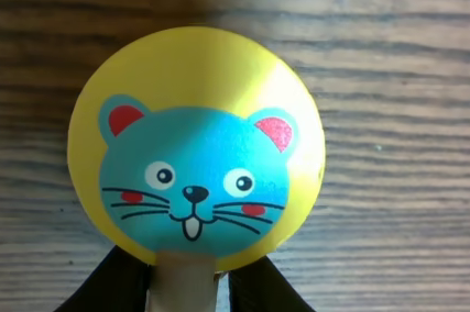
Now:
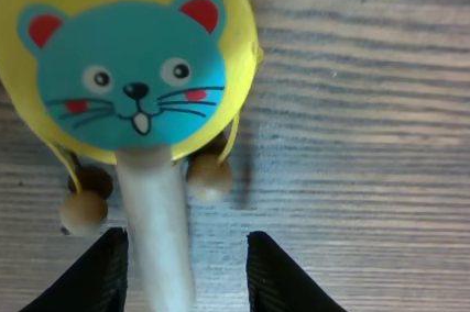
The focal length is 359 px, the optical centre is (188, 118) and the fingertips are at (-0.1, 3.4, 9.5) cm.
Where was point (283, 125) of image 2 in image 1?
[331, 195]
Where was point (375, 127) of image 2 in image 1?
[418, 194]
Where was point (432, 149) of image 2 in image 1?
out of view
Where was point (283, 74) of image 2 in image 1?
[331, 149]
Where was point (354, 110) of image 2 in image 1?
[398, 179]
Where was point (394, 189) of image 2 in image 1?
[437, 252]
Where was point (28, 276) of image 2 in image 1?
out of view
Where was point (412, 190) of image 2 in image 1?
[455, 252]
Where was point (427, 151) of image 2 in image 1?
[468, 214]
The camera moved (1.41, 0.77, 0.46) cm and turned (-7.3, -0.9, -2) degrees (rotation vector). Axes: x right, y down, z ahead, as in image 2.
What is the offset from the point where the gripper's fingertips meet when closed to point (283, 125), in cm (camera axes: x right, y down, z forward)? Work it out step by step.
In image 1: (331, 195)
Lens distortion: small
Corrected for the turn = (331, 195) rotated by (7.3, 0.9, 2) degrees = (333, 153)
Shift in x = 333 − 283 = 50 px
Pixels from centre = 333 − 188 = 145 px
Depth = (focal length × move right − pixels from centre × move ahead) ÷ shift = (359 × 1.41 − 145 × 0.46) ÷ 50 = (506.19 − 66.7) ÷ 50 = 439.49 ÷ 50 = 8.8 cm
Right of the camera = (x − centre x) × depth ÷ focal length = (283 − 188) × 8.8 ÷ 359 = 2.3 cm
Down from the camera = (y − centre y) × depth ÷ focal length = (125 − 118) × 8.8 ÷ 359 = 0.2 cm
From the fingertips = (right, down, depth) − fingertips = (2.3, 0.2, 8.8) − (-0.1, 3.4, 9.5) = (2.4, -3.2, -0.7) cm
Would the fingertips close on that exact spot? no
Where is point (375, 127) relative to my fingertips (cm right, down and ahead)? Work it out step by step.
In image 1: (418, 194)
Lens distortion: small
Corrected for the turn = (418, 194) rotated by (7.3, 0.9, 2) degrees = (419, 156)
Shift in x = 419 − 375 = 44 px
Pixels from centre = 419 − 188 = 231 px
Depth = (focal length × move right − pixels from centre × move ahead) ÷ shift = (359 × 1.41 − 231 × 0.46) ÷ 44 = (506.19 − 106.26) ÷ 44 = 399.93 ÷ 44 = 9.1 cm
Right of the camera = (x − centre x) × depth ÷ focal length = (375 − 188) × 9.1 ÷ 359 = 4.7 cm
Down from the camera = (y − centre y) × depth ÷ focal length = (127 − 118) × 9.1 ÷ 359 = 0.2 cm
From the fingertips = (right, down, depth) − fingertips = (4.7, 0.2, 9.1) − (-0.1, 3.4, 9.5) = (4.8, -3.2, -0.4) cm
Would the fingertips close on that exact spot? no
